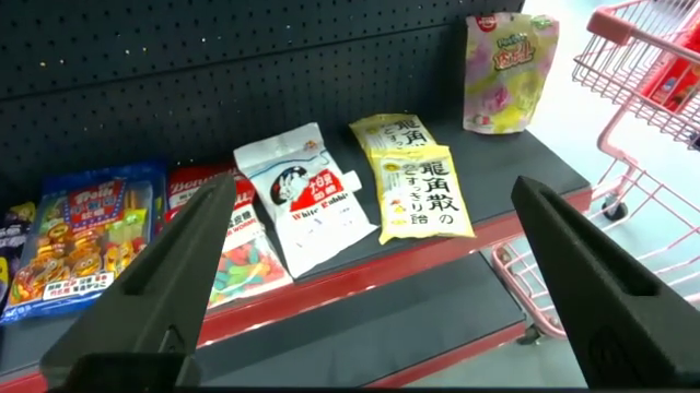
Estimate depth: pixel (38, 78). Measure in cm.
Approx. 46.1 centimeters
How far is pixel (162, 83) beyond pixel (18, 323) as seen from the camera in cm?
Approx. 9.3 centimeters
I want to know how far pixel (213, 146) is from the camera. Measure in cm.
Approx. 62.0 centimeters
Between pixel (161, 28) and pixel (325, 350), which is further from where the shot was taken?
Pixel (325, 350)
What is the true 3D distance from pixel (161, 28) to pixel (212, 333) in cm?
Approx. 40.3 centimeters
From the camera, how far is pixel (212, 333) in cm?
Approx. 44.8 centimeters
